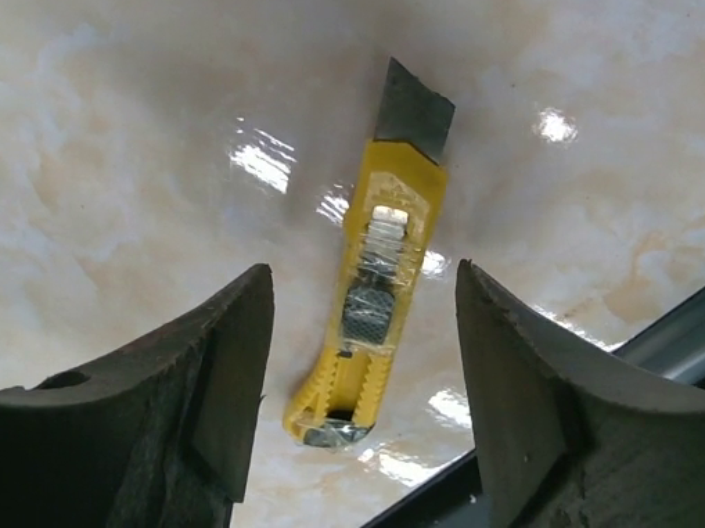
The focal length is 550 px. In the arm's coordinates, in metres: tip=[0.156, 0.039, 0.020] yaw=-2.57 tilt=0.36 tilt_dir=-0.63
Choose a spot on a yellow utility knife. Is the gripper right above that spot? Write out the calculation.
Yellow utility knife: at (389, 219)
Spot straight below the gripper: (367, 264)
Gap right in the picture ≈ 0.006 m
Gap up in the picture ≈ 0.015 m
Picture right, in the arm's axes = (cos(yaw), sin(yaw)) = (cos(-2.57), sin(-2.57)) = (-0.841, -0.541)
Picture up, in the arm's axes = (-sin(yaw), cos(yaw)) = (0.541, -0.841)
Move = gap right × picture right + gap up × picture up = 0.006 × (-0.841, -0.541) + 0.015 × (0.541, -0.841) = (0.003, -0.016) m
Goal = tip + move = (0.156, 0.039) + (0.003, -0.016) = (0.159, 0.023) m
Distance to move = √(0.003² + (-0.016)²) = 0.016 m
Lined up (within 0.02 m)? 0.016 < 0.02, so yes
